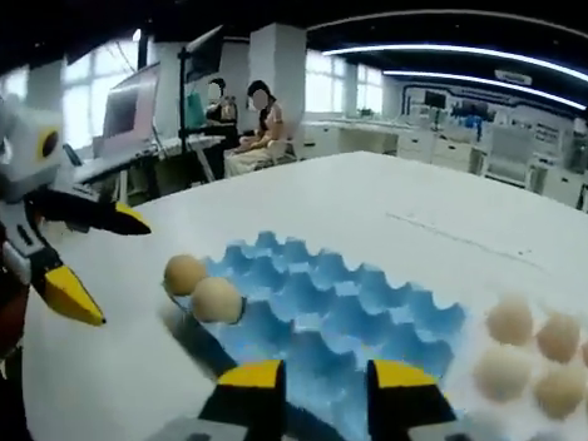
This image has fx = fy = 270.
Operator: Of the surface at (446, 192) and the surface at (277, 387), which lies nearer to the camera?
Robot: surface at (277, 387)
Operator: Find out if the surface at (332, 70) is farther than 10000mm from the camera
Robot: No.
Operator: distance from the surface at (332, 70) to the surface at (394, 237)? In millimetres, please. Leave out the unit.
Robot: 6038
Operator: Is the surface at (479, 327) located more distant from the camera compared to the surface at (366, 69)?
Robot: No.
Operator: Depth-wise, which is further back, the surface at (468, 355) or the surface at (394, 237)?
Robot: surface at (394, 237)
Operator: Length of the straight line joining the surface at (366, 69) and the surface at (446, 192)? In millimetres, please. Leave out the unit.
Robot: 6248
